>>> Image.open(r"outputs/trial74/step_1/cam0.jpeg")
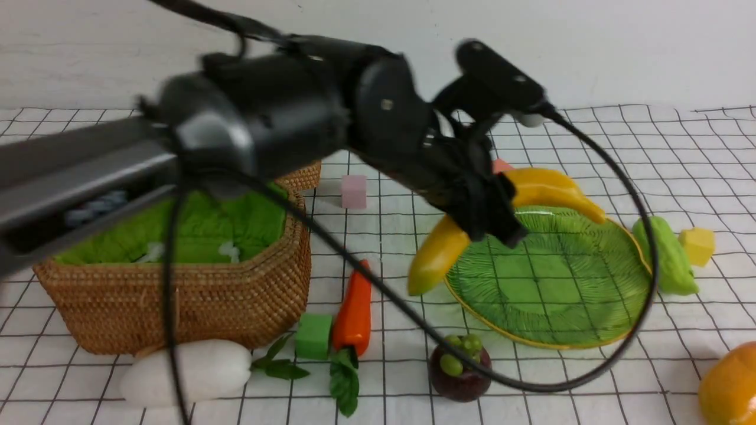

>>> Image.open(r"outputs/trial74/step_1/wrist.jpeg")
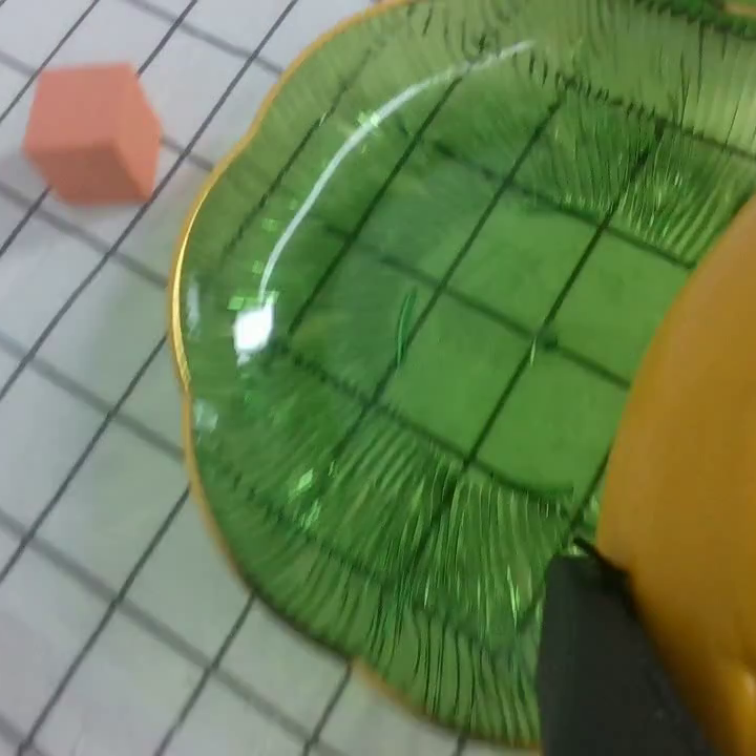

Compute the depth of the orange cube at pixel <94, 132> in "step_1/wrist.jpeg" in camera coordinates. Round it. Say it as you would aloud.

thirty-four centimetres

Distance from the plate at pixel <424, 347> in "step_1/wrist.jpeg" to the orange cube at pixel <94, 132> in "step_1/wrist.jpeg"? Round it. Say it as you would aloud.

fourteen centimetres

